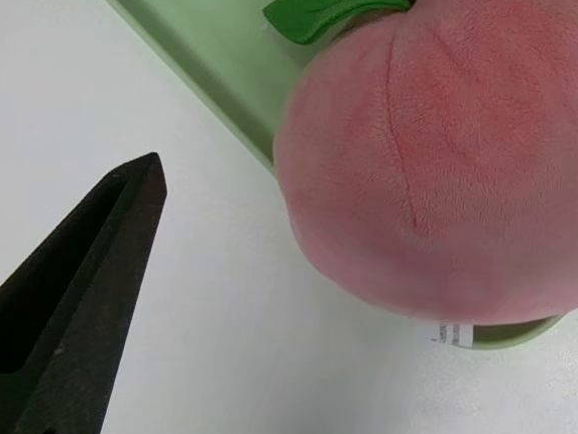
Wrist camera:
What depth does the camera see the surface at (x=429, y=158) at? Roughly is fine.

Around 167 mm

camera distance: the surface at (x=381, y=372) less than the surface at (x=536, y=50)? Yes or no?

No

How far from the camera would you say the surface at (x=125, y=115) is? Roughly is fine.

Around 244 mm

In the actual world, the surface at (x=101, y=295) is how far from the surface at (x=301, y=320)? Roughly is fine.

Around 155 mm

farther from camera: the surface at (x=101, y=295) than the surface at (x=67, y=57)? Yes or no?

No

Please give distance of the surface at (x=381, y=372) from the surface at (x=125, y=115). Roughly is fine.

Around 133 mm

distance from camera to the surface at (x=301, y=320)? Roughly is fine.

Around 243 mm

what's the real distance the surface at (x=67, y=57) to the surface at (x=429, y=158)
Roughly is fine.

Around 147 mm

